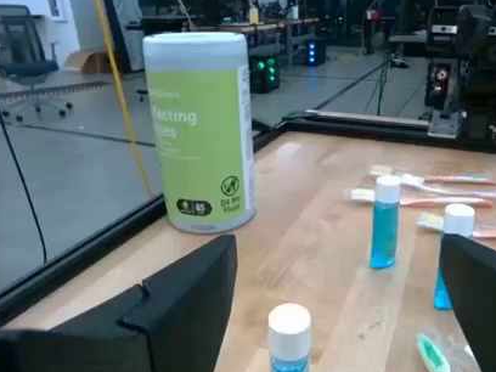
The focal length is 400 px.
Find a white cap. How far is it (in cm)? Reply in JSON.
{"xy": [288, 316], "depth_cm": 20.6}
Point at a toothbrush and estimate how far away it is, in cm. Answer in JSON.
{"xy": [434, 359], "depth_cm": 27.7}
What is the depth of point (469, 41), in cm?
49.7
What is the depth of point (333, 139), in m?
0.760
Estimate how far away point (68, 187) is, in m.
2.535
